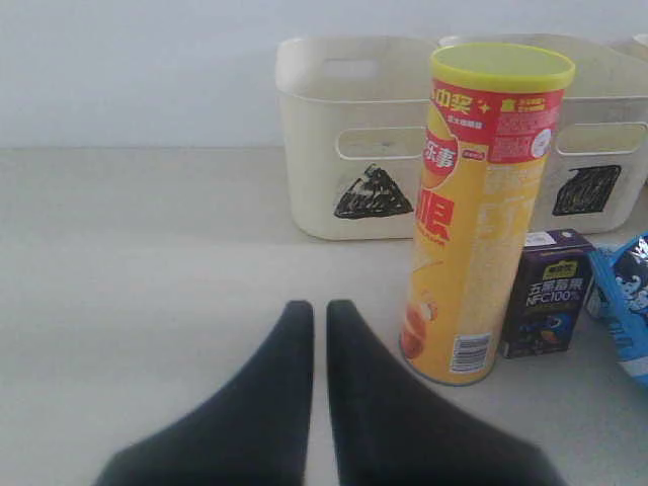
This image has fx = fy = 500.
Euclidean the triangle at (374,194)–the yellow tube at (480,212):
194 mm
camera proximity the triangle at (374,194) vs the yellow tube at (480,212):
the yellow tube
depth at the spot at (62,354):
360 mm
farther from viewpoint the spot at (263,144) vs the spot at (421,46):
the spot at (263,144)
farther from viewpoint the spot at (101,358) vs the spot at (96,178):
the spot at (96,178)
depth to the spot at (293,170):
460 mm
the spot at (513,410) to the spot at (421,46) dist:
419 mm
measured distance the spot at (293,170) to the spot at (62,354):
236 mm
